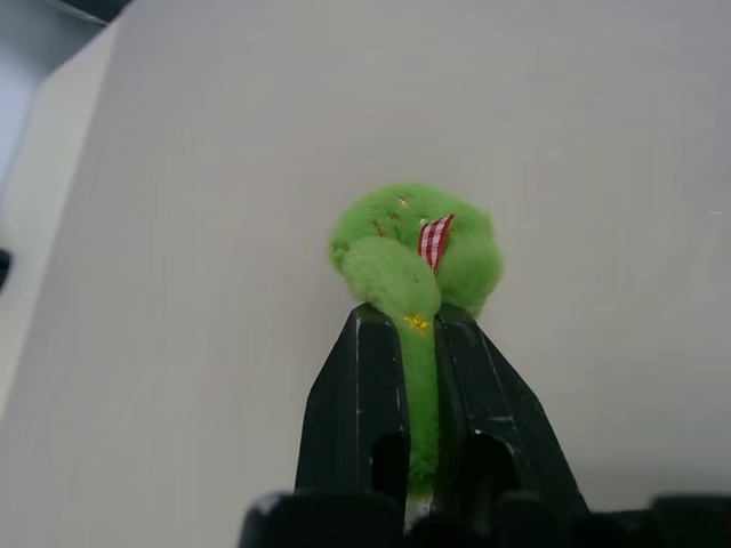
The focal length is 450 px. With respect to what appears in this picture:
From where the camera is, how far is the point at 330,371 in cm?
7.2

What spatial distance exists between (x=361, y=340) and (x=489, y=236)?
5.0cm

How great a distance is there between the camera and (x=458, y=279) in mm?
101

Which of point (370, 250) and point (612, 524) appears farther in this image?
point (370, 250)

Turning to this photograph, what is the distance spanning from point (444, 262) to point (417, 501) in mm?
50

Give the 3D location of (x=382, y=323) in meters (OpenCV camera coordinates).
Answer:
(0.003, 0.008, 0.080)

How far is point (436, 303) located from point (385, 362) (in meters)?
0.023

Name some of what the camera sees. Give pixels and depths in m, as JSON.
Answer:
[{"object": "green fuzzy ball", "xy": [414, 244], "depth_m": 0.105}]

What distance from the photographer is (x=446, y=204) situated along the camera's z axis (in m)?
0.110

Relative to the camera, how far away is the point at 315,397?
6.8 centimetres

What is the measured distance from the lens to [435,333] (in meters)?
0.080

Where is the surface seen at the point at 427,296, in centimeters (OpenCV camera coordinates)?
(1.2, 0.4, 8.7)

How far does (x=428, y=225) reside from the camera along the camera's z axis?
0.346ft

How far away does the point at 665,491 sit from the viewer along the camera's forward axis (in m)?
0.090

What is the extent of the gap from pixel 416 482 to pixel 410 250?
0.049 metres

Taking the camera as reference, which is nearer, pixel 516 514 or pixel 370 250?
pixel 516 514

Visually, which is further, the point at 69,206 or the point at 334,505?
the point at 69,206

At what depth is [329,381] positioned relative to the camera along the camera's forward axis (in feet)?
0.229
